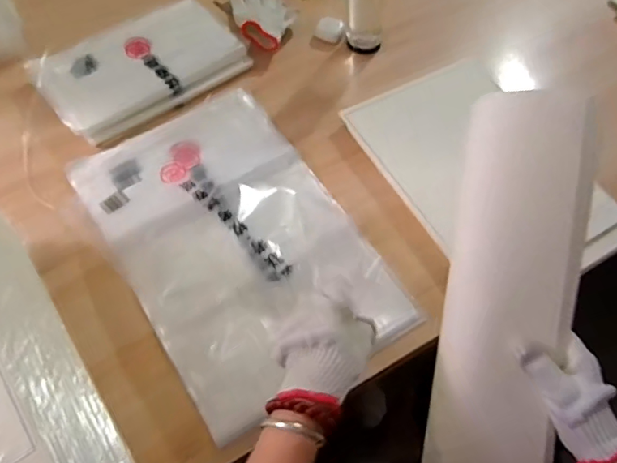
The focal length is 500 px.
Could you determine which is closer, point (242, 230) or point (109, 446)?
point (109, 446)

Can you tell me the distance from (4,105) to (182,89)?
0.869 feet

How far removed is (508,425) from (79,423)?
397mm

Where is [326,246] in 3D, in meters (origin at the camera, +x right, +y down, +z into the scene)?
(0.027, 0.020, 0.650)

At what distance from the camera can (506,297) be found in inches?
17.19

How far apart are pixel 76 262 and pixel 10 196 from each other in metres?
0.16

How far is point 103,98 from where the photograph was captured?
84.2 cm

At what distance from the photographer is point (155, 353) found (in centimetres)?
63.6

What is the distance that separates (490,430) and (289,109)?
0.59 meters

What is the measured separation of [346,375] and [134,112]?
589mm

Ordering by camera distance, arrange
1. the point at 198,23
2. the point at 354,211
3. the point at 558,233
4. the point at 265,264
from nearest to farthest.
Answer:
the point at 558,233, the point at 265,264, the point at 354,211, the point at 198,23

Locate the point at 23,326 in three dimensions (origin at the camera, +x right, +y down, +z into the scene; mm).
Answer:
(-254, 88, 490)

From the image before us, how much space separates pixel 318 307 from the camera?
0.47m

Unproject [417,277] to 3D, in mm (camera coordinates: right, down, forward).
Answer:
(149, 63, 649)

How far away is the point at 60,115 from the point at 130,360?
400mm

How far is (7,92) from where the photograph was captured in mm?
865

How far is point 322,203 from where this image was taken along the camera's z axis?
28.16 inches

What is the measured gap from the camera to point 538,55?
3.104 ft

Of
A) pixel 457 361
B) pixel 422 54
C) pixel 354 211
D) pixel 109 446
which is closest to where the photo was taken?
pixel 457 361

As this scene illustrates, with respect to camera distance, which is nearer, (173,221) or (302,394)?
(302,394)

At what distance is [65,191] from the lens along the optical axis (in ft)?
2.53

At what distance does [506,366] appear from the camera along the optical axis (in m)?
0.43

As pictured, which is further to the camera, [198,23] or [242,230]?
[198,23]
